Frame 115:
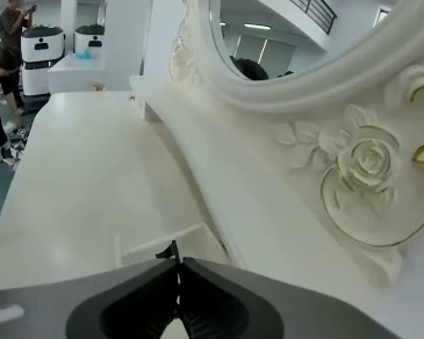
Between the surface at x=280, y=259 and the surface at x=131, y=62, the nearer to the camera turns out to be the surface at x=280, y=259.
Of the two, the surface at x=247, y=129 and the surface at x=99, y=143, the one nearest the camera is the surface at x=247, y=129.
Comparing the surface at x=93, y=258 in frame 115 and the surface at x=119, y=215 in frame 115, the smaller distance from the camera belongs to the surface at x=93, y=258 in frame 115.
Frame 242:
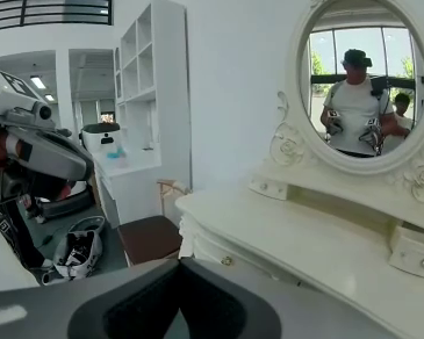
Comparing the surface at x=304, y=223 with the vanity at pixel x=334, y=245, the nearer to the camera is the vanity at pixel x=334, y=245.
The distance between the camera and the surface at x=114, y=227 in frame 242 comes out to 157.4 cm.
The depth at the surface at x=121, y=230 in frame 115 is 21.4 cm.
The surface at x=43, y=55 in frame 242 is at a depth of 177.9 cm.
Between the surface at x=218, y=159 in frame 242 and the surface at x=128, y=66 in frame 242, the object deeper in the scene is the surface at x=128, y=66 in frame 242.
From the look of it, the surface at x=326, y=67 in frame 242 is 58.6 cm from the camera.
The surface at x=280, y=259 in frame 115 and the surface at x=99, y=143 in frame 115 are 40.2 cm apart.
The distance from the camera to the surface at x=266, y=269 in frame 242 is 41.7 cm.
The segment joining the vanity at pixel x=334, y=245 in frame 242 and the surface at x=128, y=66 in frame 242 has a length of 179.6 cm.
